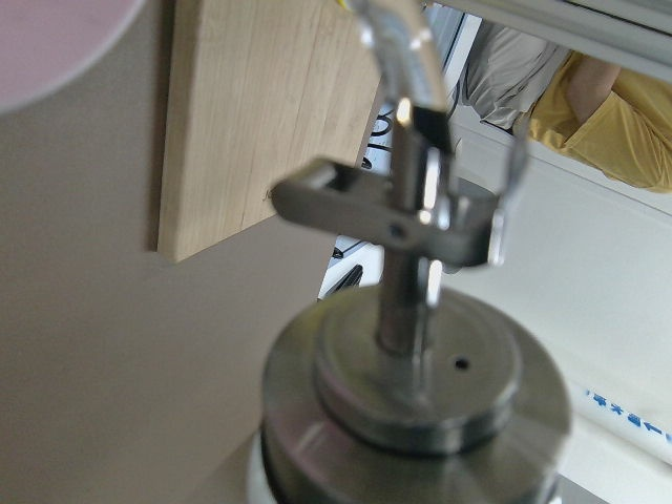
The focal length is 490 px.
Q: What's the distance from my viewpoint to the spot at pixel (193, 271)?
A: 360 millimeters
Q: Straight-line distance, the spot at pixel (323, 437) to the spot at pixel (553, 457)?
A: 68 millimeters
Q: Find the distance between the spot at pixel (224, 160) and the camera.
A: 299 millimeters
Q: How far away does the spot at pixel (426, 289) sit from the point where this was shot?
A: 152 millimeters
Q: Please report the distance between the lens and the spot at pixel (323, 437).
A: 150 millimeters
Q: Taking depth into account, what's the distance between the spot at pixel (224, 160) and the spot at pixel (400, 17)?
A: 199 millimeters
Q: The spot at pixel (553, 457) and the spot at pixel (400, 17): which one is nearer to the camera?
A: the spot at pixel (400, 17)
